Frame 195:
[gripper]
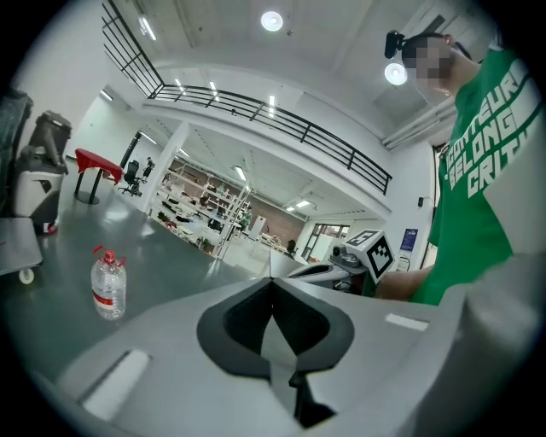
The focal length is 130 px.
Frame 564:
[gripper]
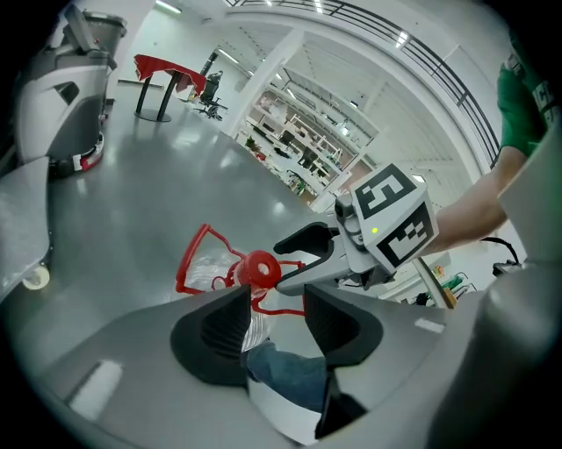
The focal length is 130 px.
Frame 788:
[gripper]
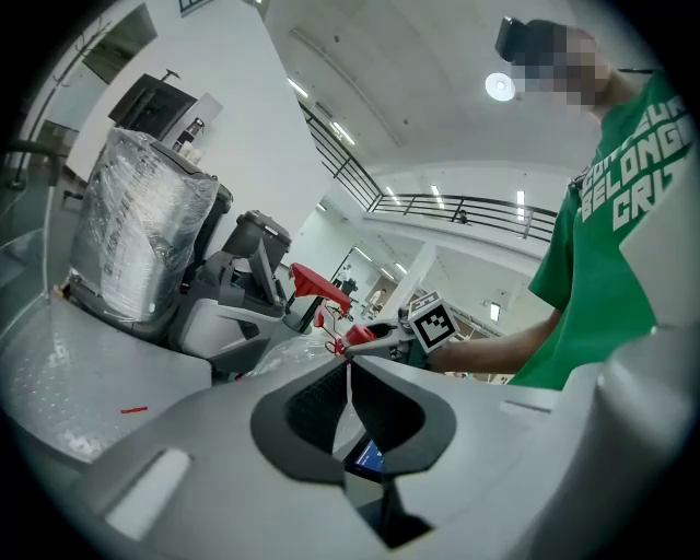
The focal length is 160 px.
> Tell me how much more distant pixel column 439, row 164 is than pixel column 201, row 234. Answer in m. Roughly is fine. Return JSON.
{"answer_m": 2.7}
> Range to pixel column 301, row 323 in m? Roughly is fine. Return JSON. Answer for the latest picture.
{"answer_m": 2.4}
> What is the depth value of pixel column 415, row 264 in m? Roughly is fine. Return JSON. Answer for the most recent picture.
{"answer_m": 2.9}
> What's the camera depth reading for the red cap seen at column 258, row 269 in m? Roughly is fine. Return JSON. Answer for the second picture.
{"answer_m": 0.2}
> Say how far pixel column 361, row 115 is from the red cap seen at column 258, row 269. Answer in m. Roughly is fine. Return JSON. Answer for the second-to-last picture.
{"answer_m": 2.3}
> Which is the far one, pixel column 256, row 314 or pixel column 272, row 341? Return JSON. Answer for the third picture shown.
{"answer": "pixel column 272, row 341"}
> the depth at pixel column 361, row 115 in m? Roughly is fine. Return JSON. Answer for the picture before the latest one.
{"answer_m": 1.4}
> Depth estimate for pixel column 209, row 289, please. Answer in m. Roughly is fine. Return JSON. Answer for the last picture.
{"answer_m": 0.7}
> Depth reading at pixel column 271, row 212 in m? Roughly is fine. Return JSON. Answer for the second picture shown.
{"answer_m": 1.4}
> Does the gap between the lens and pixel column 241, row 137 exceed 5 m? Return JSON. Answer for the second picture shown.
{"answer": false}
